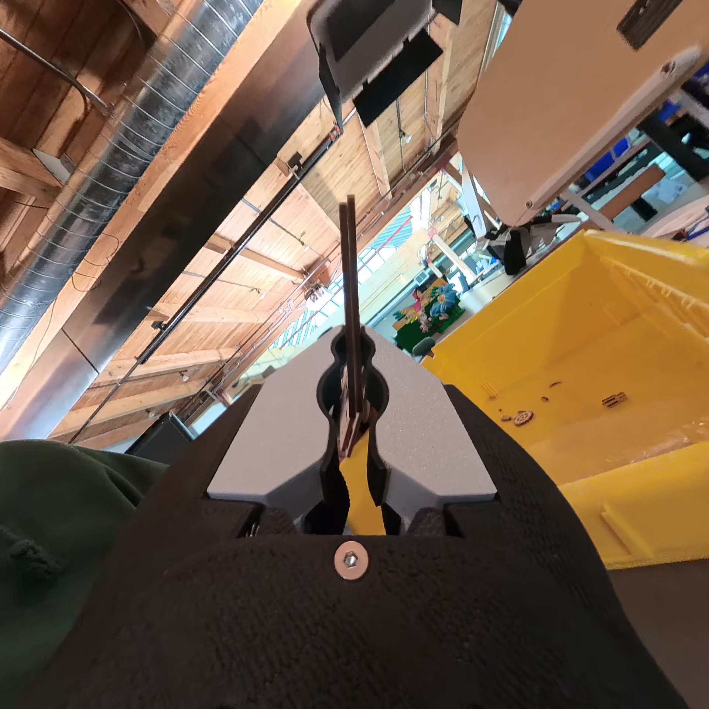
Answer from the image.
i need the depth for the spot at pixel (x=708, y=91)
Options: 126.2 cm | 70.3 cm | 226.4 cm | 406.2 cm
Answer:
126.2 cm
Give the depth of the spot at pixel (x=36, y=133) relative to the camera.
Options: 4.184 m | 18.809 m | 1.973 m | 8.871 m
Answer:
1.973 m
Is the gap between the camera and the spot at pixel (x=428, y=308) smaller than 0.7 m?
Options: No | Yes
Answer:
No
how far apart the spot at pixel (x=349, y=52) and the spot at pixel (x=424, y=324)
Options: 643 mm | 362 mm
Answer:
643 mm
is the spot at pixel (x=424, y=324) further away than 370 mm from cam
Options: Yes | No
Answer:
Yes
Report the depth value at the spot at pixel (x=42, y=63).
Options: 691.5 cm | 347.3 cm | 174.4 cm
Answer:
174.4 cm
